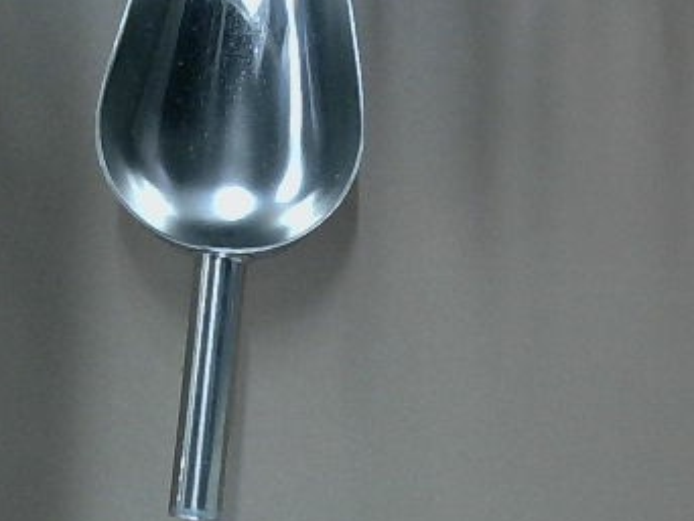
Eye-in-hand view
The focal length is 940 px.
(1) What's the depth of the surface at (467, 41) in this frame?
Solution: 395 millimetres.
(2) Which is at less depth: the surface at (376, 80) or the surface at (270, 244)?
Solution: The surface at (270, 244).
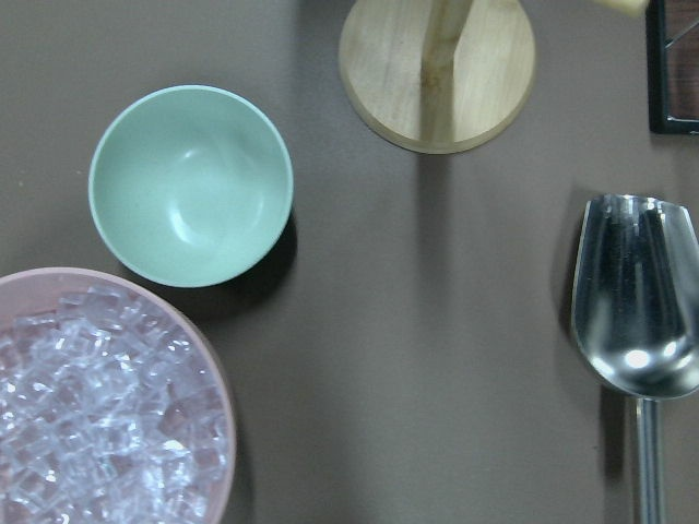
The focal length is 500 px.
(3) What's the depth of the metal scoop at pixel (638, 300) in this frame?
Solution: 351 millimetres.
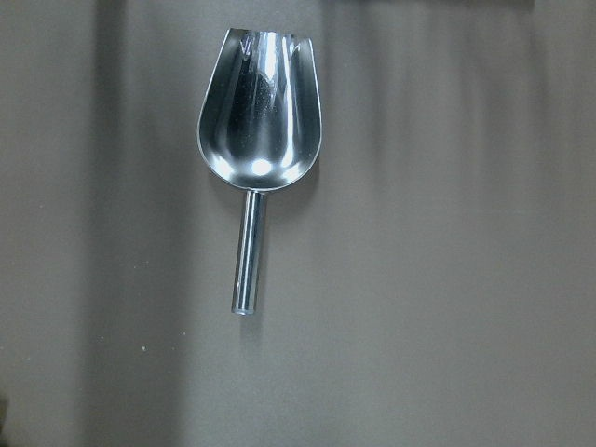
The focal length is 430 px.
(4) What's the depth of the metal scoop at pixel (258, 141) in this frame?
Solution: 351 millimetres.
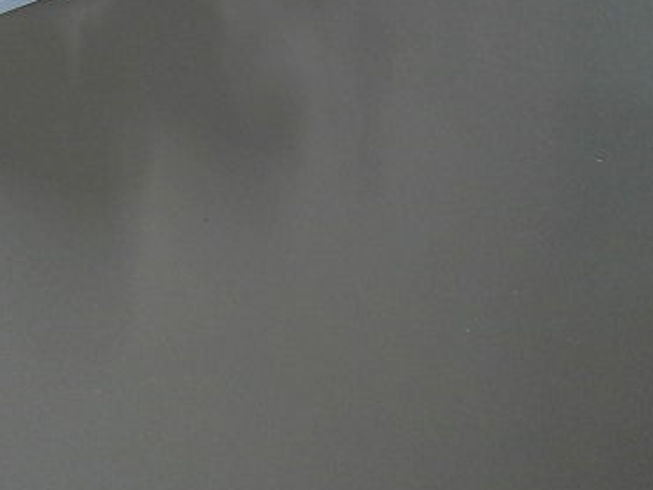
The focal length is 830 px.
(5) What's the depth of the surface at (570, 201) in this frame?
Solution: 427 millimetres.
